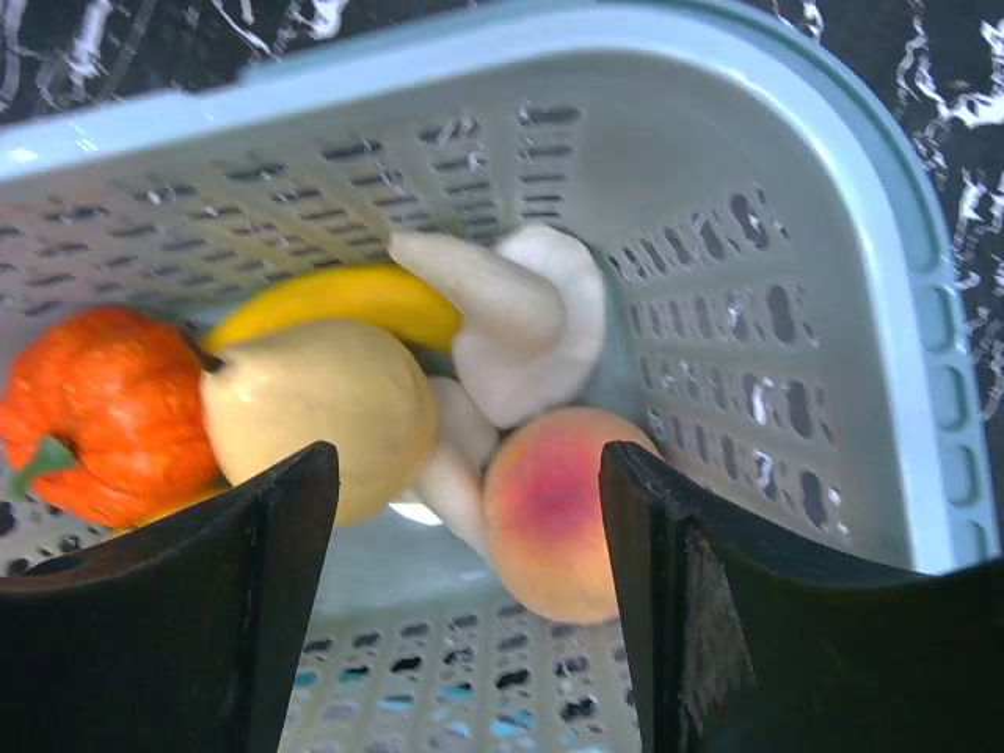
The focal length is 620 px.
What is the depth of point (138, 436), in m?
0.212
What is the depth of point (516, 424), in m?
0.257
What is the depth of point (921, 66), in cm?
26.6
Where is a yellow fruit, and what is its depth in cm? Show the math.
Location: (339, 383)
Endpoints: (217, 456), (432, 392)
Span in pixels = sqrt((432 - 217)^2 + (456 - 392)^2) = 224 px
Actual span: about 7.4 cm
Distance from the camera = focal length * actual span / span in pixels = 620 * 7.4 / 224 = 20.5 cm
